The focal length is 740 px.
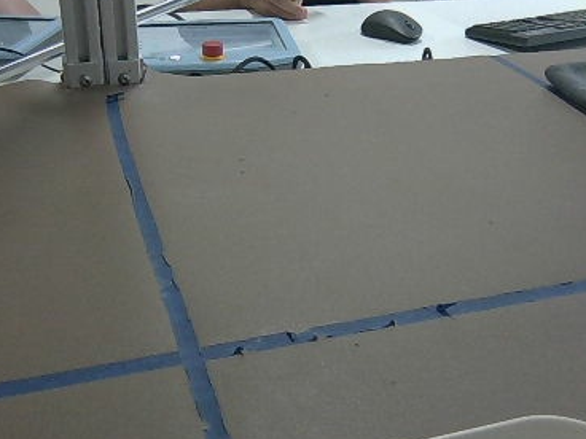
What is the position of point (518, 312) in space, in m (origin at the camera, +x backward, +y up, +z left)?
(-0.376, -0.047, -0.114)

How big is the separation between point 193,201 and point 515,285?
0.203 meters

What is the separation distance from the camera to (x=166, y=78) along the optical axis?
682 mm

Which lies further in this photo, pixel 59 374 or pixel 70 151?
pixel 70 151

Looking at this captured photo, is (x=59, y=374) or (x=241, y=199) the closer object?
(x=59, y=374)

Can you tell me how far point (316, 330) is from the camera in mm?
358

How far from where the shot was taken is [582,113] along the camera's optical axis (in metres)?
0.635

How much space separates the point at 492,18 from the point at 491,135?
2.902ft

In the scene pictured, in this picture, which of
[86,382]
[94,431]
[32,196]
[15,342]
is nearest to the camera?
[94,431]

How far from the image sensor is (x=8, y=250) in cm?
41.4

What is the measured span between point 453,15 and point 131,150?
3.337 feet

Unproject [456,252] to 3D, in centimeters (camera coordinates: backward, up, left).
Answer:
(-42.6, -1.9, -9.4)

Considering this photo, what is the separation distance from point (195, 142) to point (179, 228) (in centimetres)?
13.0

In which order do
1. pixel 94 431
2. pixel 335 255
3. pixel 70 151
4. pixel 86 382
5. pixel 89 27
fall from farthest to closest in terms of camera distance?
pixel 89 27 > pixel 70 151 > pixel 335 255 > pixel 86 382 > pixel 94 431

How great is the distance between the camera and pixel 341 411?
12.22 inches

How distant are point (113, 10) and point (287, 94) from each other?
0.533ft

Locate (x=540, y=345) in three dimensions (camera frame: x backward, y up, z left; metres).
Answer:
(-0.353, -0.060, -0.118)

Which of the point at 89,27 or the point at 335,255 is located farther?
the point at 89,27

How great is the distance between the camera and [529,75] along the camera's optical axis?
729mm

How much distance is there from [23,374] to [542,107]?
1.618 feet

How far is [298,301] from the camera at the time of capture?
0.379 m

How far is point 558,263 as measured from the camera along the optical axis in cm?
41.9

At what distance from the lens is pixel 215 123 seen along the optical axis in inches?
23.30
